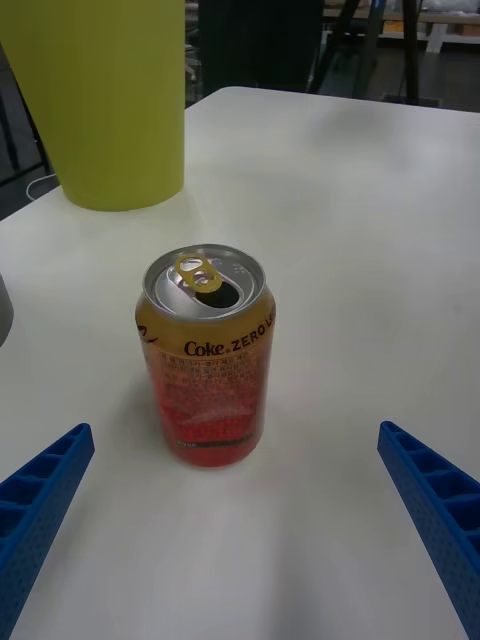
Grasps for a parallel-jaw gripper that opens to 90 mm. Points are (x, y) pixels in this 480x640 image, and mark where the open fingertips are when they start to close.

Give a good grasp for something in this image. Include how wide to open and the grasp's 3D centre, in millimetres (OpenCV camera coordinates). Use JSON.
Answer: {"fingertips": [[117, 335], [293, 324]], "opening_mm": 87, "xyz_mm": [-16, 4, 194]}

